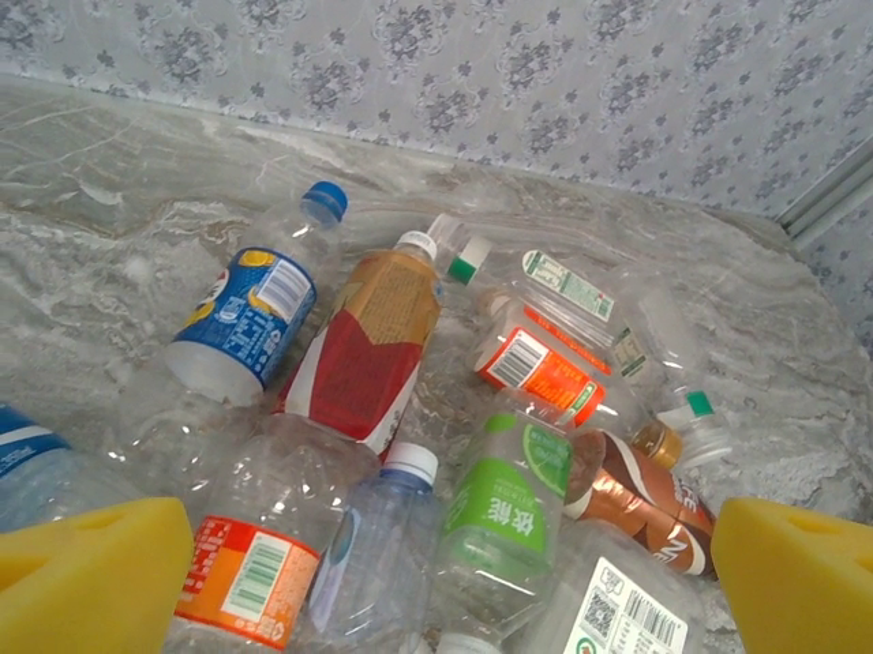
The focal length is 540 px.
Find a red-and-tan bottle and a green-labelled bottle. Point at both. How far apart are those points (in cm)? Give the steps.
Red-and-tan bottle: pixel (370, 346), depth ≈ 30.0 cm
Green-labelled bottle: pixel (513, 510), depth ≈ 28.3 cm
Gap in the image plane ≈ 11.6 cm
Depth gap = 30.0 - 28.3 = 1.7 cm
Total distance = √(gap in the image plane² + depth gap²) = √(11.6² + 1.7²) = 11.7 cm
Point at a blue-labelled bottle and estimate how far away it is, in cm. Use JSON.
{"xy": [251, 314], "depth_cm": 29.1}
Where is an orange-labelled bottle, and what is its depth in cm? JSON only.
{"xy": [244, 579], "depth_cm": 22.2}
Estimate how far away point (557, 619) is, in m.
0.265
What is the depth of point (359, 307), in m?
0.313
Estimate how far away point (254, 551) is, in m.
0.230
